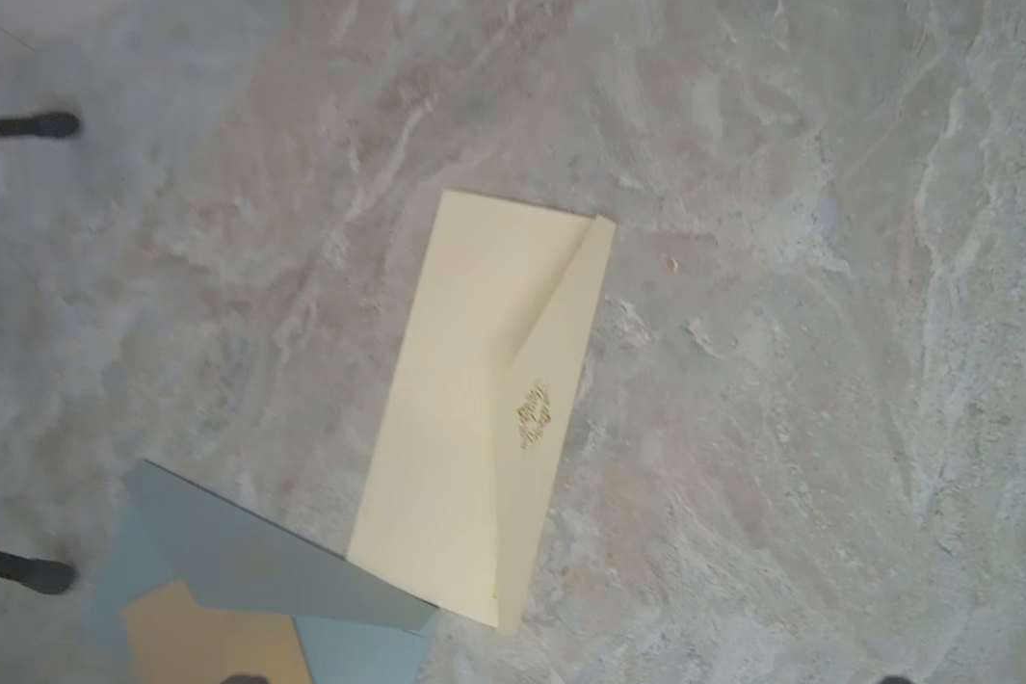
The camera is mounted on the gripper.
Q: Give me the width of the cream paper envelope at (509, 288), please. (in centimeters) Number only.
A: 11.0
Q: Give me the depth of the cream paper envelope at (509, 288). (in centimeters) Number only.
A: 38.9
